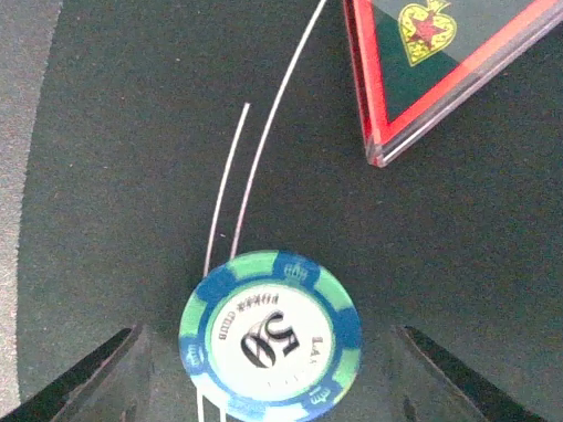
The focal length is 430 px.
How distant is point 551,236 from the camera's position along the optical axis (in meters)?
0.11

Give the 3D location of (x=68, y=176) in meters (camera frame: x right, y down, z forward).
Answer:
(-0.049, -0.008, 0.096)

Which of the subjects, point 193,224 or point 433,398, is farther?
point 193,224

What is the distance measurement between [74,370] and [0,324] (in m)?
0.05

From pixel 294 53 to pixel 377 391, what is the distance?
0.09 metres

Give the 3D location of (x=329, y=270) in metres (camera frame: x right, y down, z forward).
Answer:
(0.011, 0.014, 0.104)

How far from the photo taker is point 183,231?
0.10 meters

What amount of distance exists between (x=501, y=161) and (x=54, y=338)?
0.377 feet

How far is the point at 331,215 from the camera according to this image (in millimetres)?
102

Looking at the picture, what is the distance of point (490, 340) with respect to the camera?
111 millimetres

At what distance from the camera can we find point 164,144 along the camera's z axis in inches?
3.79

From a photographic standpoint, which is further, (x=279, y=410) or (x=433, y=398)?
(x=279, y=410)

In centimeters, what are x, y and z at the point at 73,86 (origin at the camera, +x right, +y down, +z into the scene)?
(-4.6, -2.8, 9.2)

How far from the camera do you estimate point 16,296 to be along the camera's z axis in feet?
0.34

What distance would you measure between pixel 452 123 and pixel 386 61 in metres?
0.02

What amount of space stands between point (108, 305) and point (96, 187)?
0.03 meters

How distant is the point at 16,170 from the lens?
0.10 metres

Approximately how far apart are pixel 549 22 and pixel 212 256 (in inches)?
3.47

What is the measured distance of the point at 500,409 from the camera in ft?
0.20

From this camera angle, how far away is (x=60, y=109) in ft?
0.31
